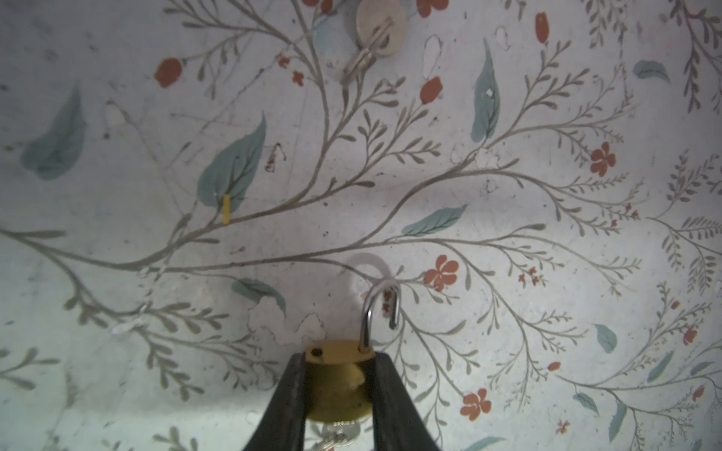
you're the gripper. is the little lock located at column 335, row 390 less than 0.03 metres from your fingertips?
yes
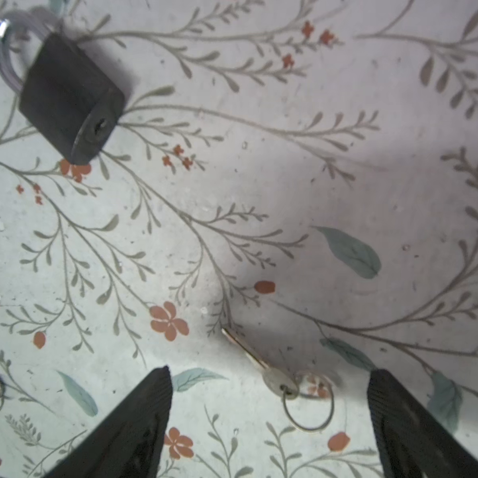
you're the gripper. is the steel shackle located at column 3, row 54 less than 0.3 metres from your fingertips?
yes
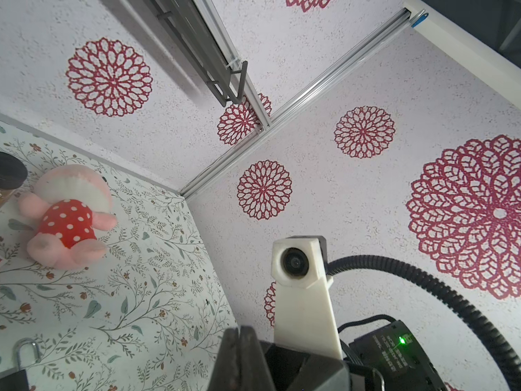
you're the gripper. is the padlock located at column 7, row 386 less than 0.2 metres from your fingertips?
no
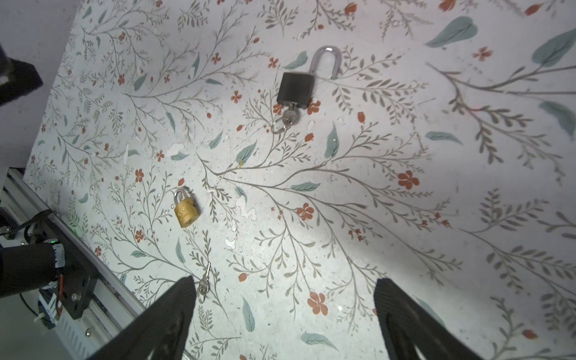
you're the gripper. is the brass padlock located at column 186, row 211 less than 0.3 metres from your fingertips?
yes
